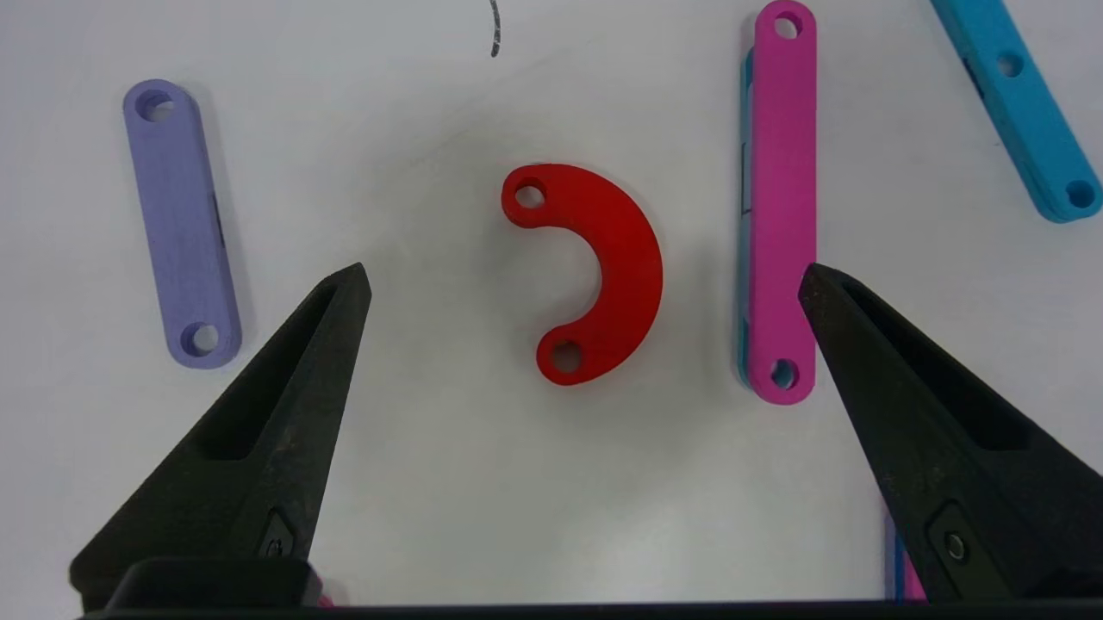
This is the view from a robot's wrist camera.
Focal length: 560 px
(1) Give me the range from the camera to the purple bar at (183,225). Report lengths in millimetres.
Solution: Approximately 161mm.
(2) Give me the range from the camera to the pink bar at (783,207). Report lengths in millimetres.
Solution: Approximately 177mm.
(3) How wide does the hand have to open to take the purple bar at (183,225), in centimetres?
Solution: That'd be about 2.0cm.
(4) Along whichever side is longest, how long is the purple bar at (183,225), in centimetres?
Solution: I'd say 8.9cm.
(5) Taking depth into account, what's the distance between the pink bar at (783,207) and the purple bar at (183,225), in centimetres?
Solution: Roughly 18.2cm in a straight line.
